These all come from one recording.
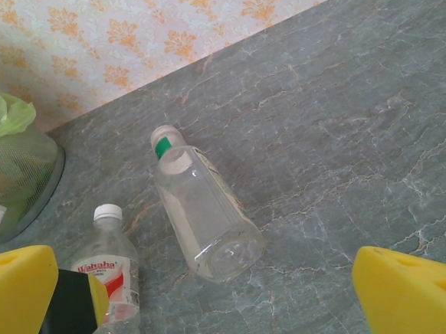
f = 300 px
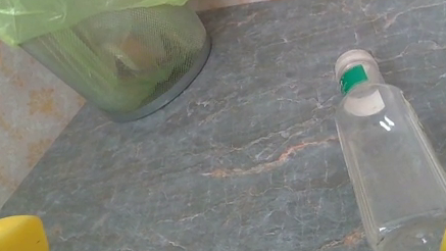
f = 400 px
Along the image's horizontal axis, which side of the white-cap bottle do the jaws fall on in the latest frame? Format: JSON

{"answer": "left"}

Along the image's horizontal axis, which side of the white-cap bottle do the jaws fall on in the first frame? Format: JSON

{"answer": "right"}

